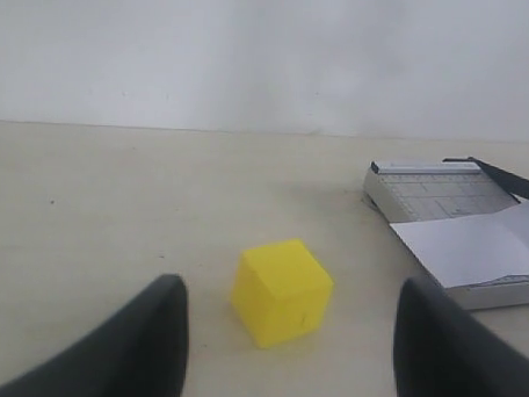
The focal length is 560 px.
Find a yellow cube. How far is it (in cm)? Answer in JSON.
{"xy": [283, 288], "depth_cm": 45.8}
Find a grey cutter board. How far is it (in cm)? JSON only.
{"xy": [410, 192], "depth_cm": 68.2}
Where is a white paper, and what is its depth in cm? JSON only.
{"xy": [517, 240], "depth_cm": 64.2}
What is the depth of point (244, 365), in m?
0.46
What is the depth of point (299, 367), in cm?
47.3
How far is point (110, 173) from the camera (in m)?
0.64
